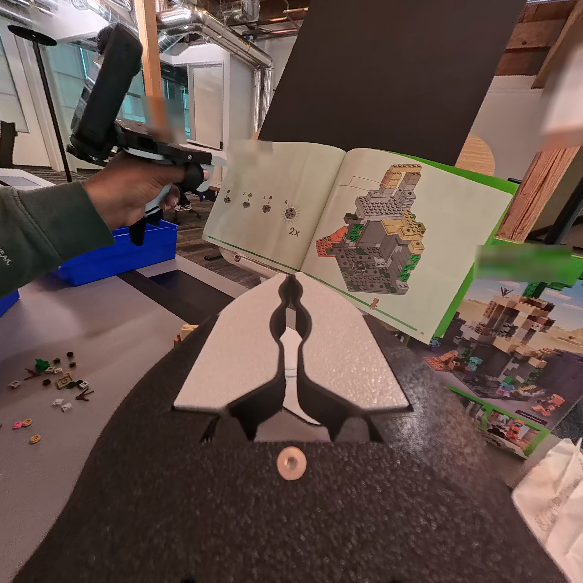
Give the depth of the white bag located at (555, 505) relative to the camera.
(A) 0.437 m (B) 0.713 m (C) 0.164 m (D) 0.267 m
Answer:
D
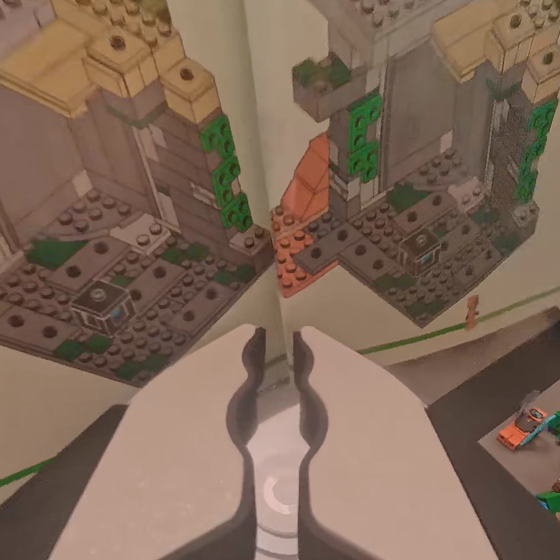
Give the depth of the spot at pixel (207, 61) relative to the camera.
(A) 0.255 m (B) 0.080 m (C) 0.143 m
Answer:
C
